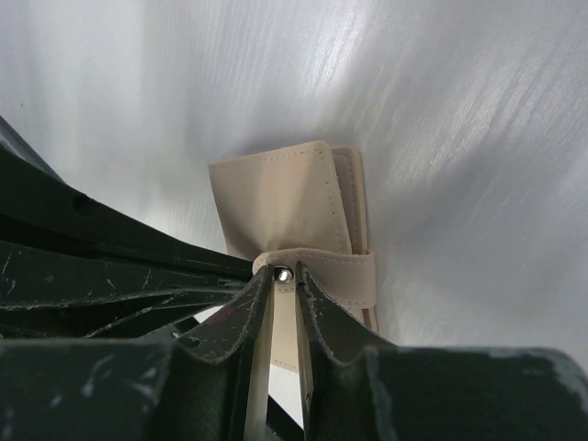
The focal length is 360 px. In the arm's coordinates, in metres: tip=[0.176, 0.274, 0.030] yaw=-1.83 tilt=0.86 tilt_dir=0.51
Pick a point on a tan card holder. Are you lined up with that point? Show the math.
Tan card holder: at (290, 202)
Spot straight below the gripper: (287, 270)
Gap right in the image ≈ -0.002 m
Gap up in the image ≈ 0.028 m
Image right, in the arm's axes = (cos(yaw), sin(yaw)) = (cos(-1.83), sin(-1.83)) = (-0.256, -0.967)
Image up, in the arm's axes = (-sin(yaw), cos(yaw)) = (0.967, -0.256)
Move = gap right * image right + gap up * image up = -0.002 * (-0.256, -0.967) + 0.028 * (0.967, -0.256) = (0.028, -0.005) m
Goal = tip + move = (0.176, 0.274) + (0.028, -0.005) = (0.204, 0.269) m
Distance to move = sqrt(0.028^2 + (-0.005)^2) = 0.028 m
Lined up (within 0.02 m)? 0.028 >= 0.02, so no
